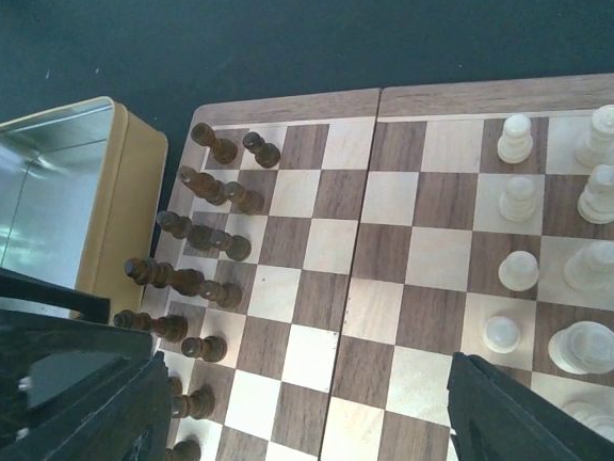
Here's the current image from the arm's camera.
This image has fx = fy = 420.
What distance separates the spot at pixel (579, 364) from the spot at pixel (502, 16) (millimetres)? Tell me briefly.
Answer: Best guess: 216 mm.
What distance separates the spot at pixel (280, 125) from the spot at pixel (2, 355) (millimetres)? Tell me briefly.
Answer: Best guess: 195 mm.
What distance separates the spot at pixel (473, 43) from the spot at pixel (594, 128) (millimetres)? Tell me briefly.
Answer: Best guess: 118 mm.
